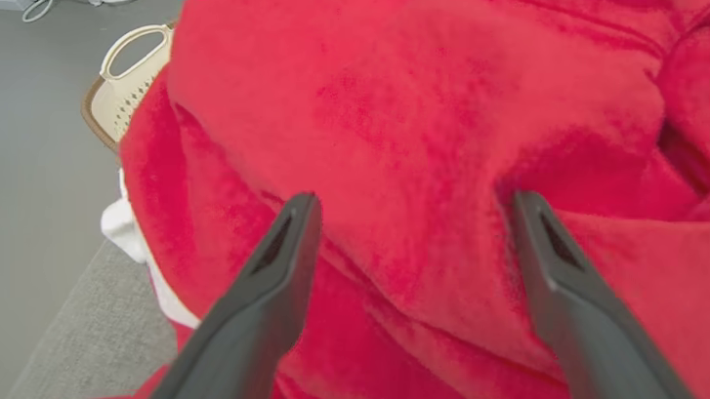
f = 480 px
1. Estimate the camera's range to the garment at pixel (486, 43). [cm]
11.4 cm
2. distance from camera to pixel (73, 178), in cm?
83.6 cm
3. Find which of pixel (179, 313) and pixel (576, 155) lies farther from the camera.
Pixel (179, 313)
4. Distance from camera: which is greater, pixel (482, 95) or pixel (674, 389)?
Pixel (482, 95)
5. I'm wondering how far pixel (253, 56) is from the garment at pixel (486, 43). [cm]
7.5 cm
